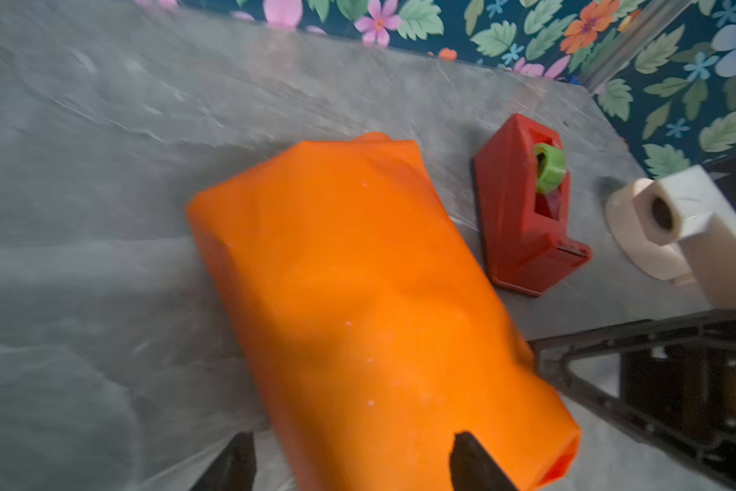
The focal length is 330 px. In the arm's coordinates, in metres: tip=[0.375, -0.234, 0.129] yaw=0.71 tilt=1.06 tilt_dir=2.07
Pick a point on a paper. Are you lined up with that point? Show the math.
Paper: pixel (351, 298)
Spot straight below the gripper: (314, 463)
Gap right in the image ~ 0.010 m
Gap up in the image ~ 0.062 m
Image right, in the arm's axes = (cos(yaw), sin(yaw)) = (cos(0.71), sin(0.71)) = (0.758, 0.652)
Image up, in the arm's axes = (-sin(yaw), cos(yaw)) = (-0.652, 0.758)
Move = gap right * image right + gap up * image up = 0.010 * (0.758, 0.652) + 0.062 * (-0.652, 0.758) = (-0.033, 0.054) m
New position = tip + move = (0.375, -0.234) + (-0.033, 0.054) = (0.342, -0.180) m
Distance to move = sqrt((-0.033)**2 + 0.054**2) = 0.063 m
Lined up (within 0.02 m)? 0.063 >= 0.02, so no
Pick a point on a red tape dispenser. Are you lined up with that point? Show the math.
Red tape dispenser: pixel (526, 209)
Spot straight below the gripper: (314, 463)
Gap right in the image ~ 0.180 m
Gap up in the image ~ 0.182 m
Image right, in the arm's axes = (cos(yaw), sin(yaw)) = (cos(0.71), sin(0.71)) = (0.758, 0.652)
Image up, in the arm's axes = (-sin(yaw), cos(yaw)) = (-0.652, 0.758)
Move = gap right * image right + gap up * image up = 0.180 * (0.758, 0.652) + 0.182 * (-0.652, 0.758) = (0.018, 0.255) m
New position = tip + move = (0.375, -0.234) + (0.018, 0.255) = (0.393, 0.021) m
Distance to move = sqrt(0.018**2 + 0.255**2) = 0.256 m
Lined up (within 0.02 m)? 0.256 >= 0.02, so no
